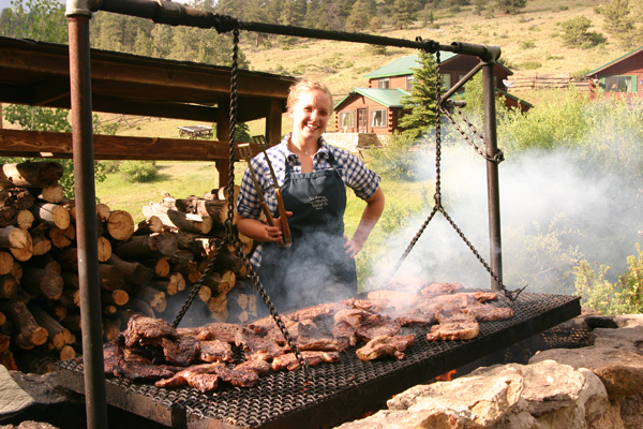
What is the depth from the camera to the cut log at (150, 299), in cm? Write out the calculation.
Edges: (136, 287), (166, 307)
True size across the line of sight ≈ 33.6 cm
Size in the image = √((166 - 136)² + (307 - 287)²) = 36 px
Focal length ≈ 490 px
Depth = focal length · true size / size in the image = 490 · 33.6 / 36 = 457.3 cm
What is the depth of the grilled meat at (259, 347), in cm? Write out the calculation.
Edges: (234, 335), (284, 352)
True size across the line of sight ≈ 21.2 cm
Size in the image = √((284 - 234)² + (352 - 335)²) = 53 px
Depth = focal length · true size / size in the image = 490 · 21.2 / 53 = 196.0 cm
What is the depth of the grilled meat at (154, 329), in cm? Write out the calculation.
Edges: (124, 339), (176, 329)
True size across the line of sight ≈ 19.9 cm
Size in the image = √((176 - 124)² + (339 - 329)²) = 53 px
Depth = focal length · true size / size in the image = 490 · 19.9 / 53 = 184.0 cm
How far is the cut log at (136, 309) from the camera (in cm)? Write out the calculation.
Edges: (119, 315), (153, 310)
True size across the line of sight ≈ 30.9 cm
Size in the image = √((153 - 119)² + (315 - 310)²) = 34 px
Depth = focal length · true size / size in the image = 490 · 30.9 / 34 = 445.3 cm
